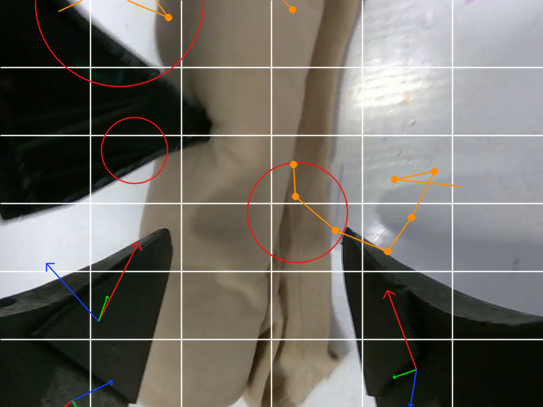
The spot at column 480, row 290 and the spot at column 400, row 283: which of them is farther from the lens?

spot at column 480, row 290

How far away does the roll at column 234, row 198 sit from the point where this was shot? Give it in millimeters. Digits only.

159

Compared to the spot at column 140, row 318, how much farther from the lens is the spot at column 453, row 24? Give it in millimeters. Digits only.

23

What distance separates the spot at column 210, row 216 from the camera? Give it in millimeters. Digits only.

162

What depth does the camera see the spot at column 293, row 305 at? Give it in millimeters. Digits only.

195

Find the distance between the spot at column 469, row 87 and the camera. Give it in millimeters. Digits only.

141

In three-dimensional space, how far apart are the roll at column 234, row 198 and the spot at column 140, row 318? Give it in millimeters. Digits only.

63

